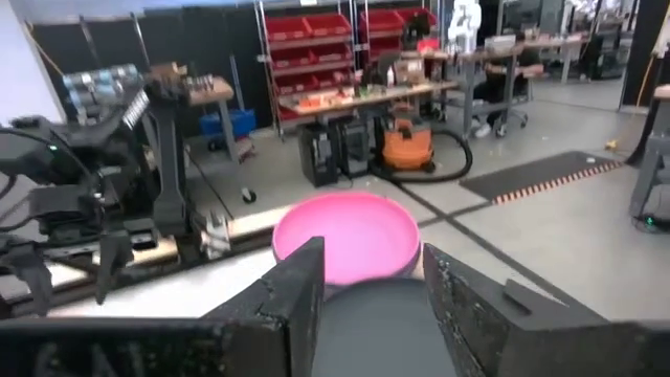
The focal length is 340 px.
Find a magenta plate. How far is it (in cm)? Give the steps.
Position in the image: (351, 243)
Opposite edges: (273, 253), (416, 223)
Size in the image = √((416 − 273)² + (253 − 223)²) = 146 px
Actual size ≈ 19.3 cm
Depth = focal length × actual size ÷ size in the image = 340 × 19.3 ÷ 146 = 44.9 cm
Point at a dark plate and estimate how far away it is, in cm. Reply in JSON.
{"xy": [373, 313], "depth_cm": 35.5}
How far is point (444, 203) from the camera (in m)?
2.53
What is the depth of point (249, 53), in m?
4.05
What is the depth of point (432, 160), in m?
3.21
